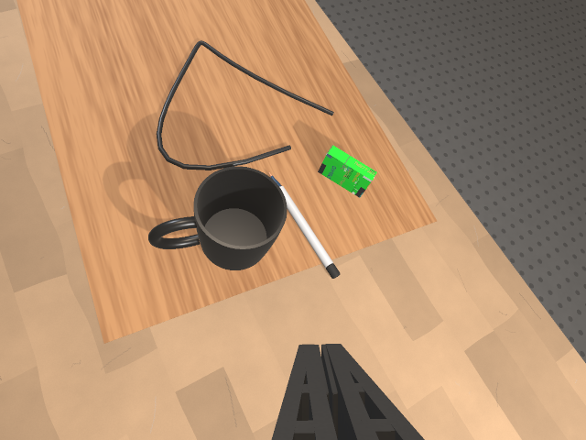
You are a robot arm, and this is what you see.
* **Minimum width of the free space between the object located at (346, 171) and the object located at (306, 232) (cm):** 4.8 centimetres
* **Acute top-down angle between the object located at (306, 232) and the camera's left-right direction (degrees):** 58°
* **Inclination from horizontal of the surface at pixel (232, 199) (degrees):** 84°
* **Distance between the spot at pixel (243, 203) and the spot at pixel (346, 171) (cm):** 11.5 centimetres
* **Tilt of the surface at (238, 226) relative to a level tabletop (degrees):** 0°
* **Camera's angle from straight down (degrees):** 29°
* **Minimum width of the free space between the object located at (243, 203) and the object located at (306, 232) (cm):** 2.8 centimetres
